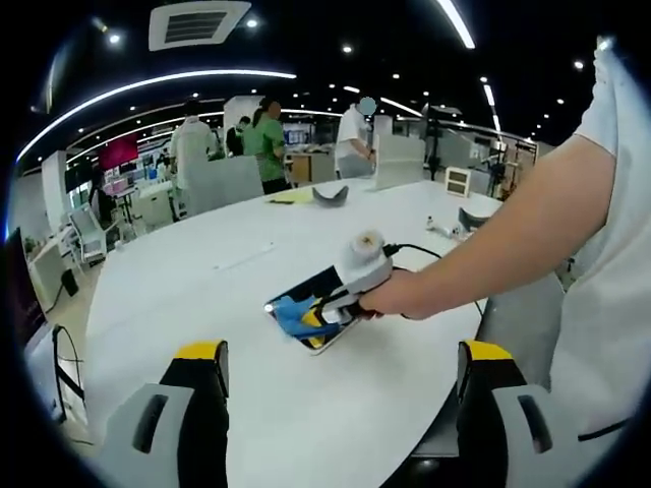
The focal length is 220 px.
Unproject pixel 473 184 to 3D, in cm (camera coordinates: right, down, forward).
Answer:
(332.0, -161.5, 441.2)

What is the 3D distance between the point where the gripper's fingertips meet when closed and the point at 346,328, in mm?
270

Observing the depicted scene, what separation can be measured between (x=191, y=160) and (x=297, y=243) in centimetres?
184.3

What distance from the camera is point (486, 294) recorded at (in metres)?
0.189

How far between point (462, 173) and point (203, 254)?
1597 millimetres

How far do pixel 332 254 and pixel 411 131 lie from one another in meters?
6.225

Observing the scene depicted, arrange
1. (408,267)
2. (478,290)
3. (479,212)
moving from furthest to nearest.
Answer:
(479,212)
(408,267)
(478,290)

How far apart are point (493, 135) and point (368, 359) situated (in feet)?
21.535

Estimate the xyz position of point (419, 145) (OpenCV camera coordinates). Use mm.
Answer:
(682, -879, 1586)

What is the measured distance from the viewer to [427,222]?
0.793 metres

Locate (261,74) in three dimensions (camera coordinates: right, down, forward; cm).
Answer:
(-160.4, -365.4, 317.8)

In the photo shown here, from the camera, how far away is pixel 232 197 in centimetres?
110.4

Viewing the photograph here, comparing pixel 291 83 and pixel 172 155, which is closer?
pixel 172 155

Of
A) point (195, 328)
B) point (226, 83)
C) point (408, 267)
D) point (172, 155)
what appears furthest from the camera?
point (226, 83)

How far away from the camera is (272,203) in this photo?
1051 mm

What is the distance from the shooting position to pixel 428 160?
81.33 inches

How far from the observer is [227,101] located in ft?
14.344

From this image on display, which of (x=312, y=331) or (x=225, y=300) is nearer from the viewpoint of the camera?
(x=312, y=331)

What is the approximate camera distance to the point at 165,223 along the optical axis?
79.79 inches

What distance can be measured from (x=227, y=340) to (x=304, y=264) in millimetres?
287

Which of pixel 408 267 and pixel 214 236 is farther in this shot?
pixel 214 236

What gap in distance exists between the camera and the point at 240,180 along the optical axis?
3.712 ft

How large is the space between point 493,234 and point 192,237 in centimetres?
90.6

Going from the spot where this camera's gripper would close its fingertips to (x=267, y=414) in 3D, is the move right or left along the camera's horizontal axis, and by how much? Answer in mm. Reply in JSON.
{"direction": "left", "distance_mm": 98}

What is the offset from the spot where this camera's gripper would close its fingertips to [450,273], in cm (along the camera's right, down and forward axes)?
(12.3, -2.4, 8.8)

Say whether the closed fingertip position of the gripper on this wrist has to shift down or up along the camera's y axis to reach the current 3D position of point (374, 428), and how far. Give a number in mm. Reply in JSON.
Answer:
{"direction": "down", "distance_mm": 190}

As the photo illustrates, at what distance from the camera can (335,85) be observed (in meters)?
4.457
